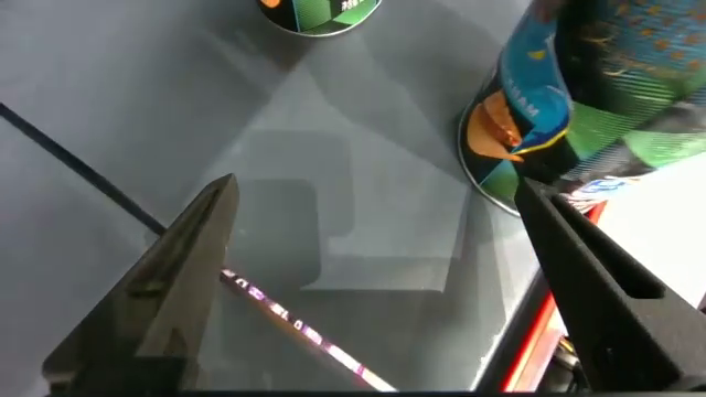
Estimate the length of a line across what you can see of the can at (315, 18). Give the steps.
True span ≈ 4.9 cm
Opposite edges: (268, 18), (366, 18)
Span in the image = 366 − 268 = 98 px
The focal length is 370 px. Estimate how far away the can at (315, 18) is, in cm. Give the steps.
Distance from the camera = focal length × true span ÷ span in the image = 370 × 4.9 ÷ 98 = 18.5 cm
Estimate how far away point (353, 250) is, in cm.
15.1
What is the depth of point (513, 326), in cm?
14.1
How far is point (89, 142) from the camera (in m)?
0.170
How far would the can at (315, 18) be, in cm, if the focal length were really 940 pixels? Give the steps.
Distance from the camera = focal length × true span ÷ span in the image = 940 × 4.9 ÷ 98 = 47.0 cm
